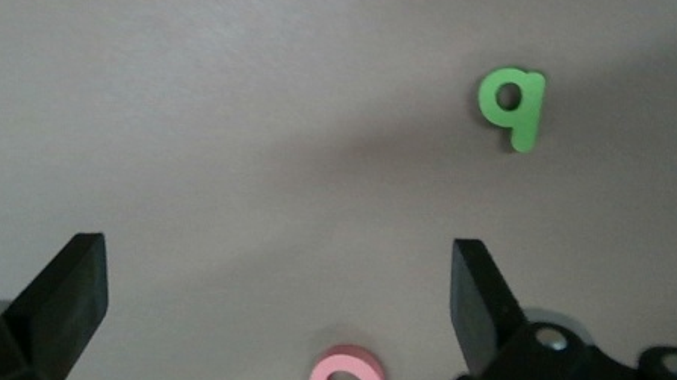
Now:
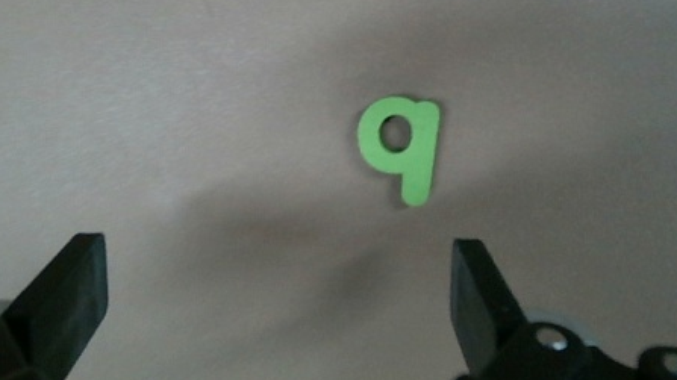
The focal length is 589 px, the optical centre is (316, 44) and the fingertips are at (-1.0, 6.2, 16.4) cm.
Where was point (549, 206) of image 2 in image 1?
[631, 156]
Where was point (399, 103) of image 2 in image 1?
[512, 73]
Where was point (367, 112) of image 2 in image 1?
[486, 80]
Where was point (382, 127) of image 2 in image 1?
[498, 91]
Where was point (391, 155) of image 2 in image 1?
[504, 112]
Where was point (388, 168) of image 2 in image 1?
[501, 122]
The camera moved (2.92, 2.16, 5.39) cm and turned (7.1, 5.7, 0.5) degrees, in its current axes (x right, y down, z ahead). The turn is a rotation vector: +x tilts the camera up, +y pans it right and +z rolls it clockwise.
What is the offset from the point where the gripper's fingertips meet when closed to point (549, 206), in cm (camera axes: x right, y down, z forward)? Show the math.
Match in image 1: (631, 156)
Lens distortion: small, but the point shifts too little to triangulate reliably
Depth ≈ 18.4 cm
Right of the camera = (x - centre x) * depth / focal length = (549 - 316) * 18.4 / 589 = 7.3 cm
Down from the camera = (y - centre y) * depth / focal length = (206 - 44) * 18.4 / 589 = 5.1 cm
Offset = (right, down, depth) - fingertips = (7.3, 5.1, 18.4) - (-1.0, 6.2, 16.4) = (8.3, -1.1, 2.0) cm
Would closing now pinch that exact spot? no
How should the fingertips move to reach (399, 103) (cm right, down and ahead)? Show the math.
Match in image 1: (512, 73)
Lens distortion: small
Without the rotation = (512, 73) rotated by (-7.1, -5.7, -0.5) degrees = (451, 144)
Parallax in x = 451 - 399 = 52 px
Pixels from centre = 451 - 316 = 135 px
Depth = (focal length * move right - pixels from centre * move ahead) / parallax = (589 * 2.92 - 135 * 5.39) / 52 = (1719.88 - 727.65) / 52 = 992.23 / 52 = 19.1 cm
Right of the camera = (x - centre x) * depth / focal length = (399 - 316) * 19.1 / 589 = 2.7 cm
Down from the camera = (y - centre y) * depth / focal length = (103 - 44) * 19.1 / 589 = 1.9 cm
Offset = (right, down, depth) - fingertips = (2.7, 1.9, 19.1) - (-1.0, 6.2, 16.4) = (3.7, -4.3, 2.7) cm
Would closing now pinch that exact spot? no
